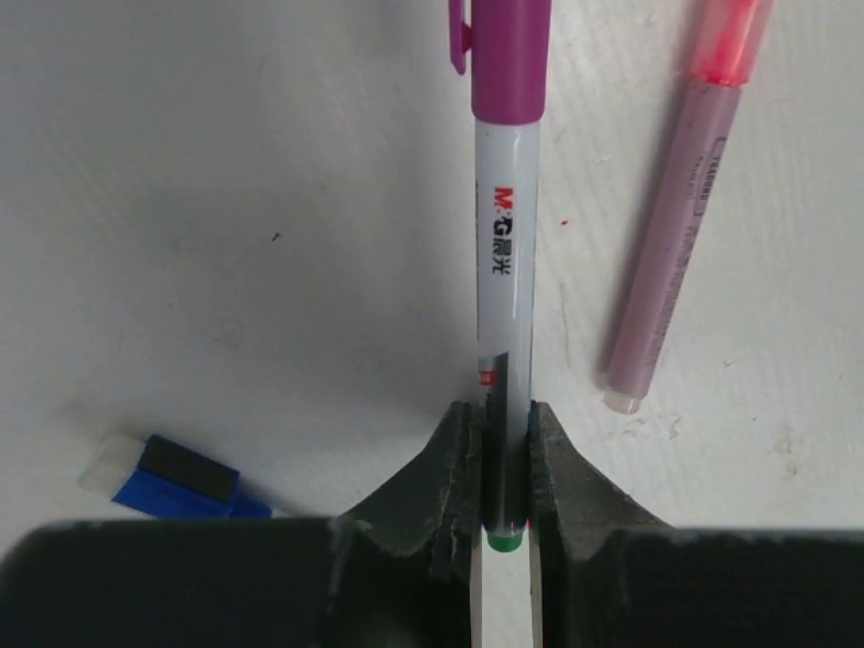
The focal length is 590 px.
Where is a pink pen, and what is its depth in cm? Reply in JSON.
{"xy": [732, 27], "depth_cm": 12.0}
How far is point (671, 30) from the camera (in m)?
0.121
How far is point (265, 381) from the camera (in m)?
0.135
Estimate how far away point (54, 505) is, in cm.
13.6
